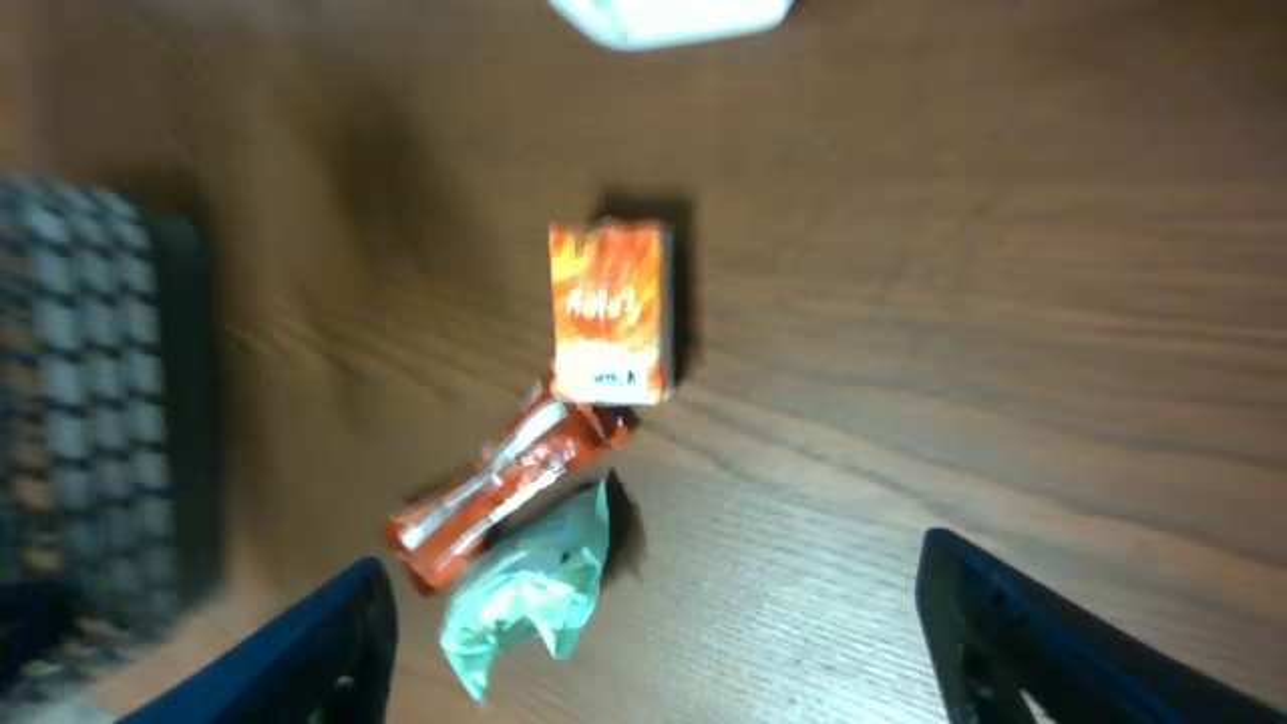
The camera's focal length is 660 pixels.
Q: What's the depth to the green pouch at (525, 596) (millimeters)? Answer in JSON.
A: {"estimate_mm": 291}
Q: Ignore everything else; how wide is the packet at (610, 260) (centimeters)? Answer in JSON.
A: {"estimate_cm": 5.0}
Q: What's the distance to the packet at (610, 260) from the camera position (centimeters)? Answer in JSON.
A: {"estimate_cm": 26.7}
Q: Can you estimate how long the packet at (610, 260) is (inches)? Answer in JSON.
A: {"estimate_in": 2.9}
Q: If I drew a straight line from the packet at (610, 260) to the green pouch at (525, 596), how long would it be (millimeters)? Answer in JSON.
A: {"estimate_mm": 153}
